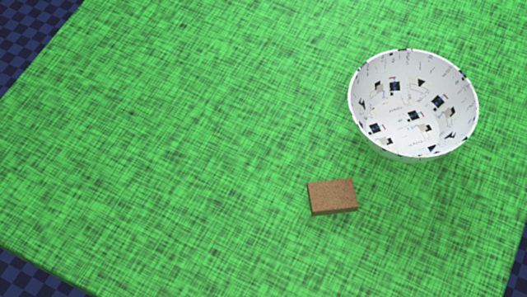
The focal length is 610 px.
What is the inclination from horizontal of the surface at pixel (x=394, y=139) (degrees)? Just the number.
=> 0
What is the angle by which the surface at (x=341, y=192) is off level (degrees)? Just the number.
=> 0
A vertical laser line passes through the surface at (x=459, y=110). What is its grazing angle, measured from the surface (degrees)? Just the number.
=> 24
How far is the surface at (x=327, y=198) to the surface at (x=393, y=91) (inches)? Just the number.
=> 6.9
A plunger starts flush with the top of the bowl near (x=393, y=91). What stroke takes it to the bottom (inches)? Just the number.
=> 2.5
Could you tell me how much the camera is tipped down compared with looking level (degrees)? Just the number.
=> 61
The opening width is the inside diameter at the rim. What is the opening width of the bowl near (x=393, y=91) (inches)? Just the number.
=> 5.7
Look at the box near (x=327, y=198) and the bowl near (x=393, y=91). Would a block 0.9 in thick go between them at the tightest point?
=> Yep
